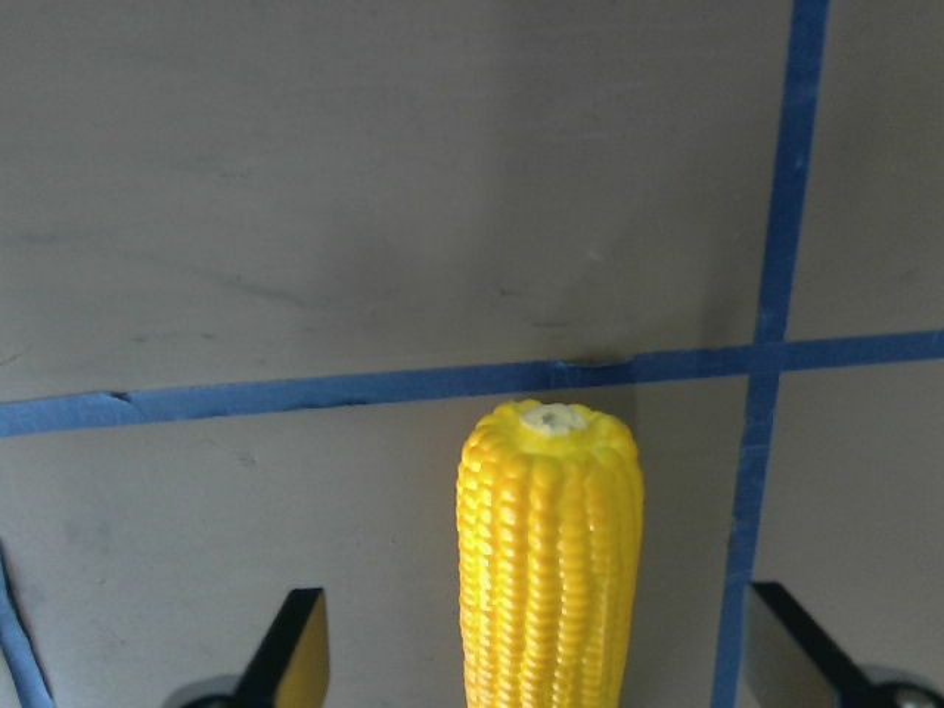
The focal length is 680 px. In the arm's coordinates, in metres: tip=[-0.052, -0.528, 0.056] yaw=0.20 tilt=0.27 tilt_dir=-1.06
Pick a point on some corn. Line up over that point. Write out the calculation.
Corn: pixel (549, 561)
Where the gripper would land: (521, 567)
Offset right in the image ≈ 0.007 m
Offset up in the image ≈ 0.003 m
Image right, in the arm's axes = (cos(yaw), sin(yaw)) = (cos(0.20), sin(0.20)) = (0.980, 0.199)
Image up, in the arm's axes = (-sin(yaw), cos(yaw)) = (-0.199, 0.980)
Move = offset right × image right + offset up × image up = 0.007 × (0.980, 0.199) + 0.003 × (-0.199, 0.980) = (0.006, 0.004) m
Goal = tip + move = (-0.052, -0.528) + (0.006, 0.004) = (-0.046, -0.524) m
Distance to move = √(0.006² + 0.004²) = 0.007 m
Lined up before moving (within 0.02 m)? 0.007 < 0.02, so yes
